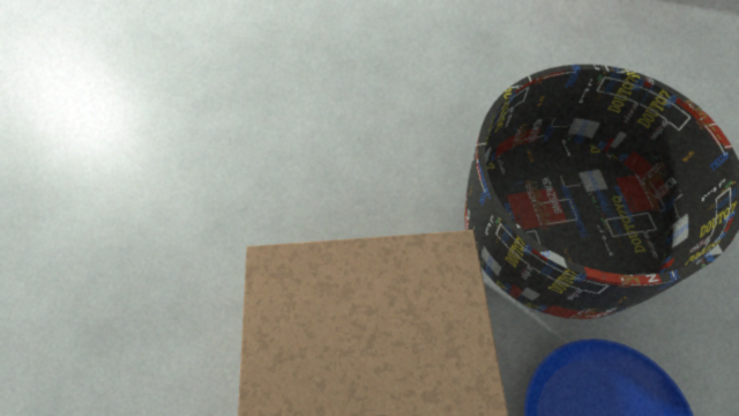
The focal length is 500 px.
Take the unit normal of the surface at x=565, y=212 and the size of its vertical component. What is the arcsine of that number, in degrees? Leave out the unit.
90
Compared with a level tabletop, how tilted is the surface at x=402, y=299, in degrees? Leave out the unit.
0
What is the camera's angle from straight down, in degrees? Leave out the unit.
28
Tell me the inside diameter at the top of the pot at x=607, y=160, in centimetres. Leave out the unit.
10.4
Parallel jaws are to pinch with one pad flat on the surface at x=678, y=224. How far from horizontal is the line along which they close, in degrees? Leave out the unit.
4
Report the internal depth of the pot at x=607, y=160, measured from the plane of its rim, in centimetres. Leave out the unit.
5.4
